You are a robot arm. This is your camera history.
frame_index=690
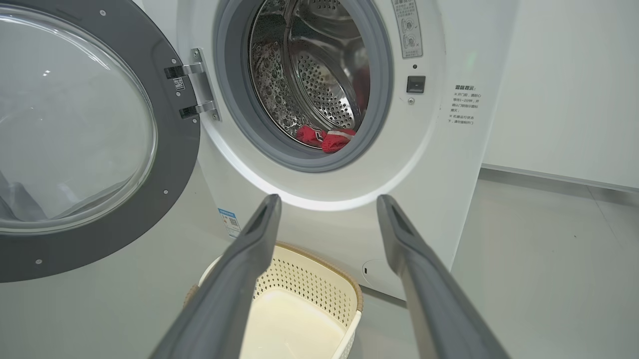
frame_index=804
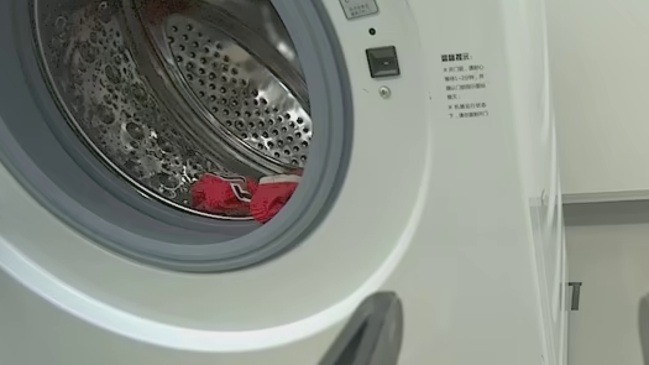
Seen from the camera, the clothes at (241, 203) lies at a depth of 628 millimetres.
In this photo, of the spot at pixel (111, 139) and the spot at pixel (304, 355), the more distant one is the spot at pixel (111, 139).
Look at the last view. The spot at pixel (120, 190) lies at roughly 654 millimetres from the camera.
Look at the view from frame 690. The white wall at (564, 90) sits 656 millimetres from the camera.
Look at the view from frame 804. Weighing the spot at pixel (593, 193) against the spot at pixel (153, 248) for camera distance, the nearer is the spot at pixel (153, 248).
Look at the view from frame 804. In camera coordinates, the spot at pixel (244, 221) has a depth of 623 millimetres.
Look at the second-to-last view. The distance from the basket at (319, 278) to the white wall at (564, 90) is 841 millimetres.
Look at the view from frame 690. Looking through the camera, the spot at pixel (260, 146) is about 486 millimetres away.
